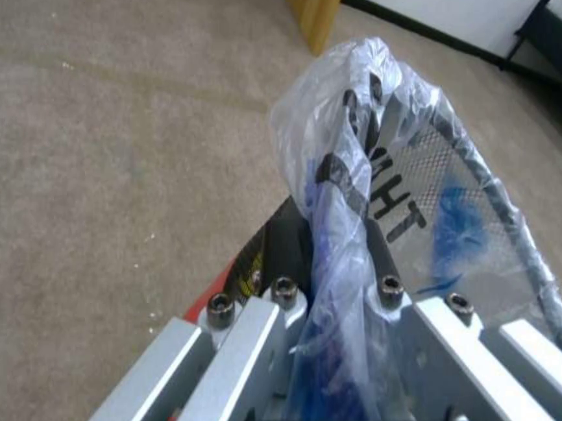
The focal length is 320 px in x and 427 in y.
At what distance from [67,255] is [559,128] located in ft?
8.016

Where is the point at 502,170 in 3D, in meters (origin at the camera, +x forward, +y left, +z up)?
(1.218, -0.875, 0.117)

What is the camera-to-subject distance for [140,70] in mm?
745

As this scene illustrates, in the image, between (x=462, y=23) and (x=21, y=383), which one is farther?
(x=462, y=23)

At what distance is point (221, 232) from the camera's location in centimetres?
59.0

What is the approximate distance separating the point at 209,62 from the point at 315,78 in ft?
2.594

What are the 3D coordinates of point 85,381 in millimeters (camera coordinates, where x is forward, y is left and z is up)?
(397, 246, -162)

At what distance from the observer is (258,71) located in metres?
0.934

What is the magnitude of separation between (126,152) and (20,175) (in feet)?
0.534

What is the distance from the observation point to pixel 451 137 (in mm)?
187

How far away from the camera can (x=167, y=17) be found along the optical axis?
2.979ft

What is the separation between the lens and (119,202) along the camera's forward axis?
1.789 feet

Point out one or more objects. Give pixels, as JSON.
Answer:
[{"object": "clear bag", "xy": [346, 176]}]

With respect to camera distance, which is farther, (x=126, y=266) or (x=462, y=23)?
(x=462, y=23)

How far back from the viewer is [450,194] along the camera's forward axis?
0.681 feet

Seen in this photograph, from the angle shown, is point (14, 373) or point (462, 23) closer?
point (14, 373)

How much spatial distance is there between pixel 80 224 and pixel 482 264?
53.8cm

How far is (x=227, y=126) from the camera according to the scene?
0.753 m
